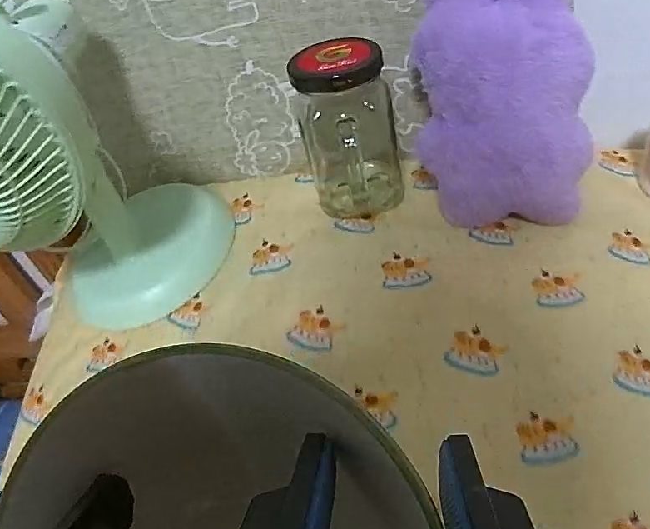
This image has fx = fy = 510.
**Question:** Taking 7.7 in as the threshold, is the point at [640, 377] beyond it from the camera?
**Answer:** Yes

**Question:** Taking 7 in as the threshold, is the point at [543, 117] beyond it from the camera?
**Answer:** Yes

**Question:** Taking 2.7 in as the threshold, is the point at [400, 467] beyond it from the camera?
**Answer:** Yes

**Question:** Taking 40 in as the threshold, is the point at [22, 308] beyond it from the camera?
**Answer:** No

